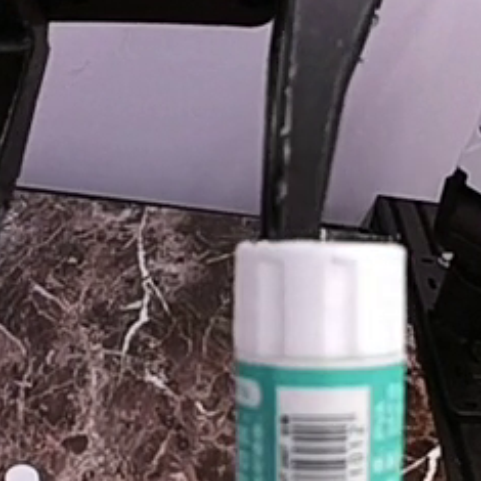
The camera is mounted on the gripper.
What is the real-world size of the small white cap seen at (314, 299) at its longest?
roughly 18 millimetres

What width must the gripper clear to close on the small white cap seen at (314, 299)?
roughly 12 millimetres

